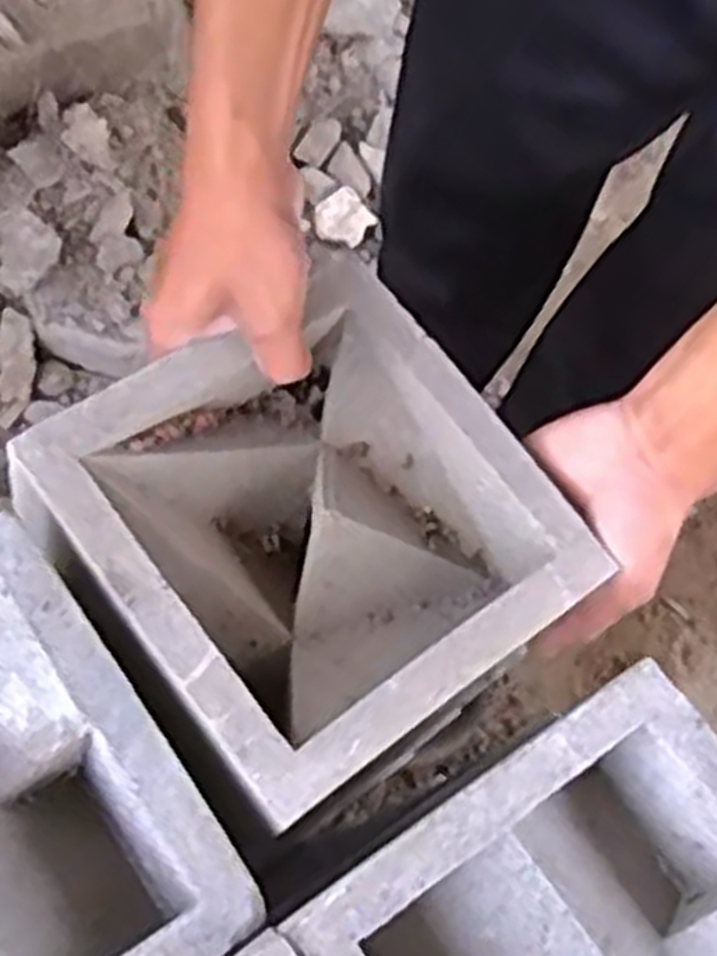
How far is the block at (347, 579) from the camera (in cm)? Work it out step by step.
Endpoints: (146, 367), (412, 758)
Actual size ≈ 21.8 cm
Size in pixels = √((412 − 146)² + (758 − 367)²) = 473 px
Focal length ≈ 1100 px
Distance = focal length × actual size / size in pixels = 1100 × 21.8 / 473 = 50.7 cm
